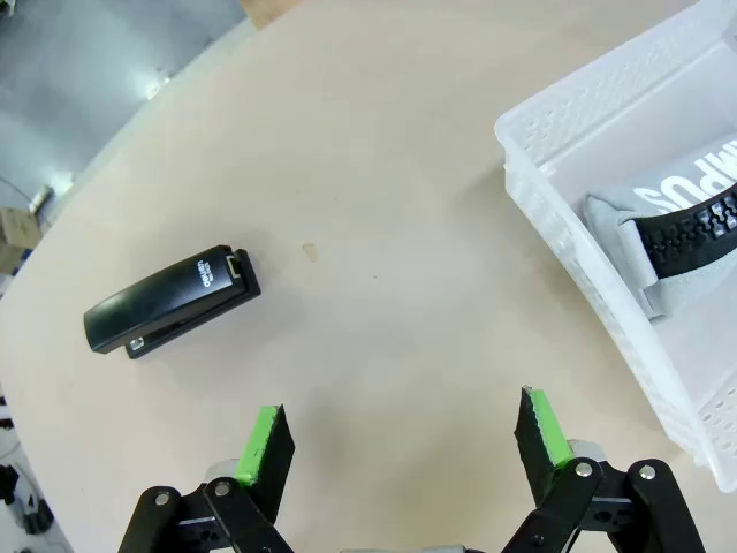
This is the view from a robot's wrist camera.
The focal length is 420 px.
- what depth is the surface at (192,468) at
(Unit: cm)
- Looks like 25.7 cm.
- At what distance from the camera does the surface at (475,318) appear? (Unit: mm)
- Roughly 235 mm.
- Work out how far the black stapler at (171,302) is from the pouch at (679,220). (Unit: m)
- I'd say 0.268 m.
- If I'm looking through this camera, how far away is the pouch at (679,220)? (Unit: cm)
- Estimated at 14.6 cm.
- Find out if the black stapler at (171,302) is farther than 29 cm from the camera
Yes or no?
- no
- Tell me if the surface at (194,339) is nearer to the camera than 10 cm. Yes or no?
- no
